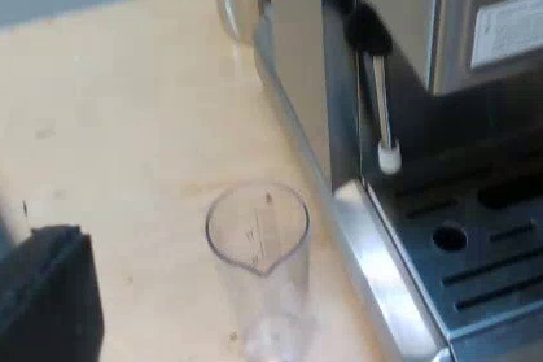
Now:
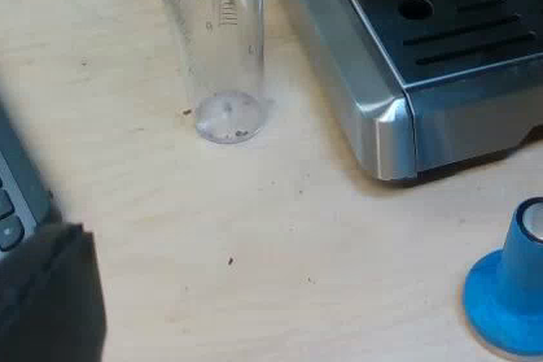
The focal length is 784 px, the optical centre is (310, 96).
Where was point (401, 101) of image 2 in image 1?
[445, 353]
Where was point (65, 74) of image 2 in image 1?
[114, 292]
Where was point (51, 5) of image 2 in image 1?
[94, 209]
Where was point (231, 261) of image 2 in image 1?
out of view
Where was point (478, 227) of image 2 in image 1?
out of view
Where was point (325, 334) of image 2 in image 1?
out of view
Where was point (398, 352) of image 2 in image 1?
out of view
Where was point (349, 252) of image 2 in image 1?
out of view
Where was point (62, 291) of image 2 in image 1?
on the gripper
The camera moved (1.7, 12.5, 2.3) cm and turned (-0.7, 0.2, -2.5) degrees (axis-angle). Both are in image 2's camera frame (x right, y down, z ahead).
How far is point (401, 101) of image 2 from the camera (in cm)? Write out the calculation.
Same point in image 1: (445, 353)
Lens distortion: small
With the camera's turn undone = (445, 353) rotated by (0.7, -0.2, 2.5) degrees = (431, 348)
Disparity in y = 348 - 101 = 247 px
Pixels from centre = 348 - 96 = 252 px
Depth = (focal length · move down - pixels from centre · move ahead) / disparity = (784 · 12.5 - 252 · 2.3) / 247 = (9800 - 579.6) / 247 = 9220.4 / 247 = 37.3 cm
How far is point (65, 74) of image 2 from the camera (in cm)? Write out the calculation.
Same point in image 1: (114, 292)
Lens distortion: small
With the camera's turn undone = (114, 292) rotated by (0.7, -0.2, 2.5) degrees = (104, 273)
Disparity in y = 273 - 74 = 199 px
Pixels from centre = 273 - 96 = 177 px
Depth = (focal length · move down - pixels from centre · move ahead) / disparity = (784 · 12.5 - 177 · 2.3) / 199 = (9800 - 407.1) / 199 = 9392.9 / 199 = 47.2 cm
